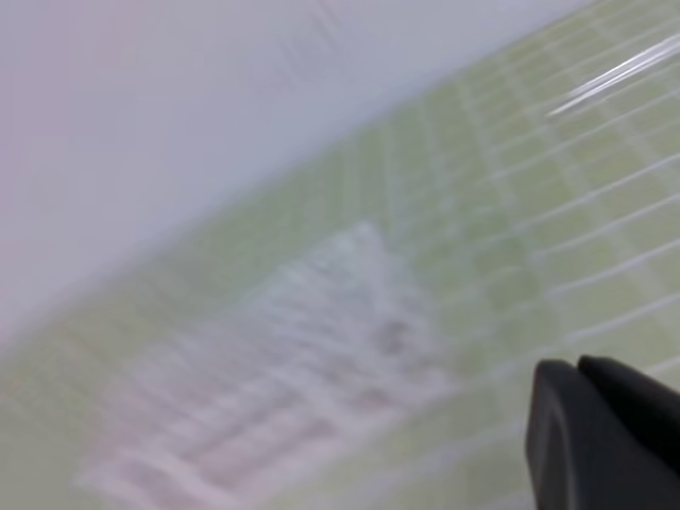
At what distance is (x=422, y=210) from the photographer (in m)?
0.557

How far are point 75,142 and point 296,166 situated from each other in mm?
274

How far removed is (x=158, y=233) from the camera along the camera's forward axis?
87.8 cm

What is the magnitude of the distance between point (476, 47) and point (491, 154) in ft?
0.750

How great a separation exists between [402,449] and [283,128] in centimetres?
51.3

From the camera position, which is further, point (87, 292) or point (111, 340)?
point (87, 292)

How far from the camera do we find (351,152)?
29.65 inches

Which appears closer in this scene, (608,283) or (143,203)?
(608,283)

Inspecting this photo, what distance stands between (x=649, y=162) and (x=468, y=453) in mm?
237

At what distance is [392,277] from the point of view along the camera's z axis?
504mm

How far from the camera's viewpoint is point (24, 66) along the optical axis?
751mm

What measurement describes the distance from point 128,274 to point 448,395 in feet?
2.079

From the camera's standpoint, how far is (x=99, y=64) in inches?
29.49

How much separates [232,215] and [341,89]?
0.690ft

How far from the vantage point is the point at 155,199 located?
0.849m

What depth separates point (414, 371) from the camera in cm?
39.9

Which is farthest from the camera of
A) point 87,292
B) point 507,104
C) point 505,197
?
point 87,292

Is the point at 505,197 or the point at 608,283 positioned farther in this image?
the point at 505,197

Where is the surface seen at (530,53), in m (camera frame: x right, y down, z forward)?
(0.210, -0.228, 0.677)

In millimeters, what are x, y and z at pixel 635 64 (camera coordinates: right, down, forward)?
(255, -174, 541)

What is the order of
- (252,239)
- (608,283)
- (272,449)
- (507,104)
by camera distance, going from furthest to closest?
(252,239) → (507,104) → (272,449) → (608,283)

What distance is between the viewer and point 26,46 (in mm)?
738

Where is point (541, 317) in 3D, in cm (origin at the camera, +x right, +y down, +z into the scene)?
(12.5, 2.6, 38.2)
